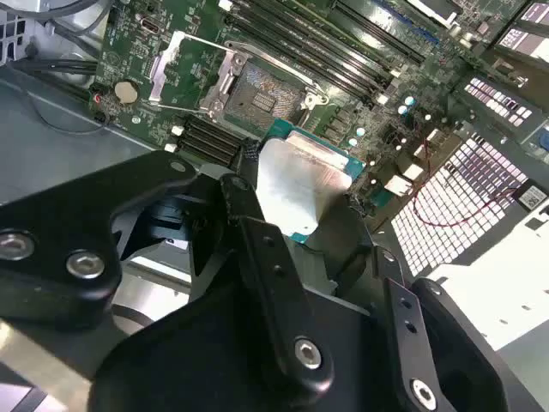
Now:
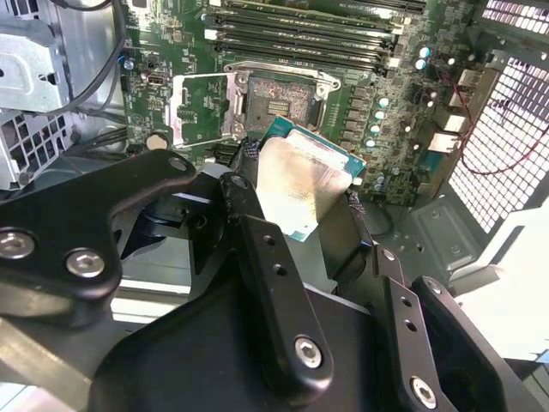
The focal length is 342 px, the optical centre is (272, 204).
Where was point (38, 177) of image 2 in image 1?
out of view
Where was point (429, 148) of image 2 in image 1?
[385, 186]
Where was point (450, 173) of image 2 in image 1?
[395, 215]
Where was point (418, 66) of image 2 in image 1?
[400, 111]
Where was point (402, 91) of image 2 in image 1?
[379, 127]
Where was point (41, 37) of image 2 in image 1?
out of view
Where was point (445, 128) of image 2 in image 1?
[404, 173]
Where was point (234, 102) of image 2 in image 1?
[223, 80]
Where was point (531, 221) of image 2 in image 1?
[454, 276]
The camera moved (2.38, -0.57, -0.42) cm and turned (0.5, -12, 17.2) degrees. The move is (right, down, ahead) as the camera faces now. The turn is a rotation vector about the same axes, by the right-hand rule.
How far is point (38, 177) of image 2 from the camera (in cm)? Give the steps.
In image 1: out of view, so can't triangulate
Estimated depth ≈ 33.5 cm
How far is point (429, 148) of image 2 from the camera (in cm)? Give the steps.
In image 1: (385, 186)
Lens distortion: small
Corrected for the turn = (385, 186) rotated by (-0.5, 12, -17.2) degrees = (459, 140)
Disparity in x = 459 - 429 = 30 px
Pixels from centre = 459 - 272 = 187 px
Depth = (focal length · move right - pixels from centre · move ahead) / disparity = (342 · 2.38 - 187 · (-0.42)) / 30 = (813.96 - (-78.54)) / 30 = 892.5 / 30 = 29.8 cm
